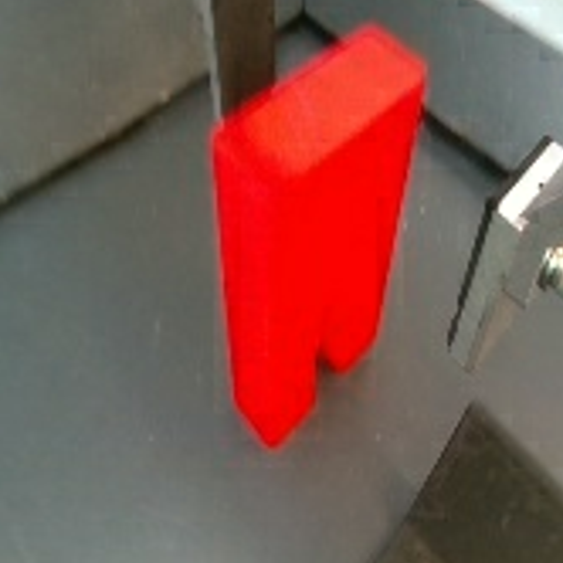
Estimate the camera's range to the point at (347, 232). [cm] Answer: 16.5 cm
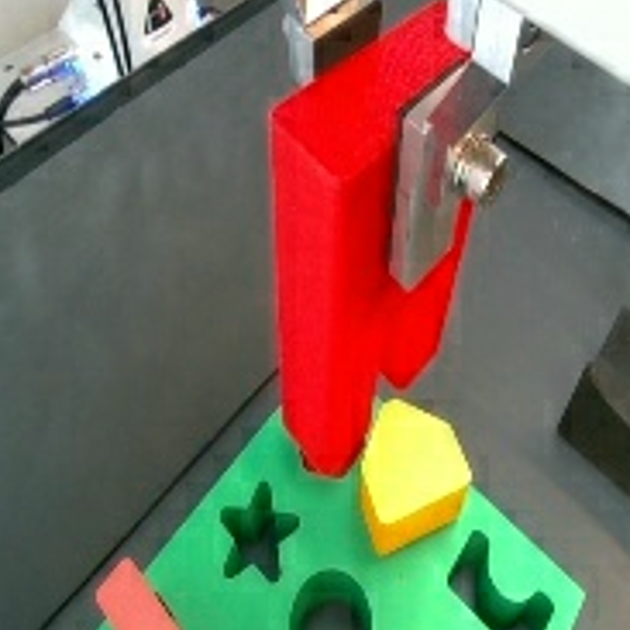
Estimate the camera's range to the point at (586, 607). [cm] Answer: 38.2 cm
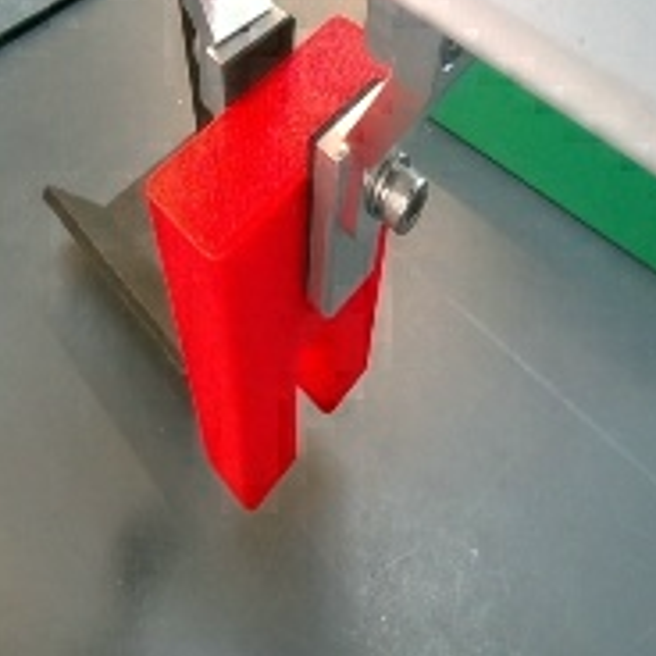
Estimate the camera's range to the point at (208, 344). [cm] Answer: 14.1 cm
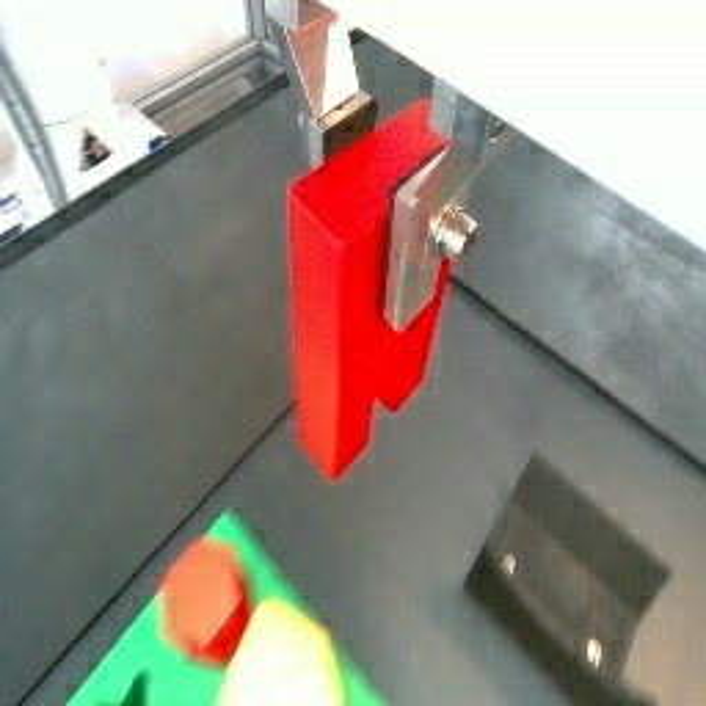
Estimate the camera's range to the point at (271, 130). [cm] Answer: 43.5 cm
